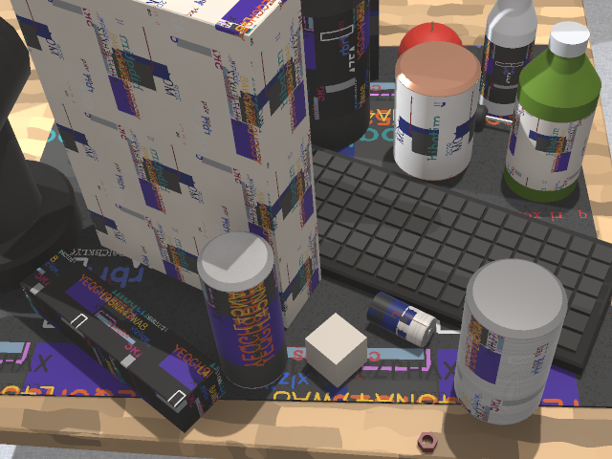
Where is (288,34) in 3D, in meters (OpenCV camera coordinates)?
(-0.011, -0.119, 0.529)

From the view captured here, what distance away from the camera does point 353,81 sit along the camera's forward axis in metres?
0.790

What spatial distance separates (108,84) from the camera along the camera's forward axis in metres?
0.593

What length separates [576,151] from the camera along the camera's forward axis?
2.429 ft

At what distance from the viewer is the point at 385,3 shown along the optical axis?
100.1 cm

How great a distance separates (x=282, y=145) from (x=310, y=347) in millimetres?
171

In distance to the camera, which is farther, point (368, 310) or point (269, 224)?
point (368, 310)

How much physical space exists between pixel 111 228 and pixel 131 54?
0.225m

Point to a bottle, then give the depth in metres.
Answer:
(553, 117), 0.707 metres

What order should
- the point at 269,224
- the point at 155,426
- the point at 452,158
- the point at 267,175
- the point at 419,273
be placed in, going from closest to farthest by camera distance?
the point at 267,175 < the point at 269,224 < the point at 155,426 < the point at 419,273 < the point at 452,158

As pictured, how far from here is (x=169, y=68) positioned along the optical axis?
1.790 feet

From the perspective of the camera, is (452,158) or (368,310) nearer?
(368,310)

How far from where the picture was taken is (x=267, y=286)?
0.588 metres

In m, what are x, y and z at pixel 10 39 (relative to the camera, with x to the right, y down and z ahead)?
(-0.231, -0.148, 0.673)

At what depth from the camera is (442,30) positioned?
85.9 cm

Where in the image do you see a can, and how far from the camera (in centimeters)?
(508,339), 55.4 centimeters

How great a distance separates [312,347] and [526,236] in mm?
217

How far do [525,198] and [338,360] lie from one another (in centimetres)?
25.8

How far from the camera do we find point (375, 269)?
72.2 centimetres
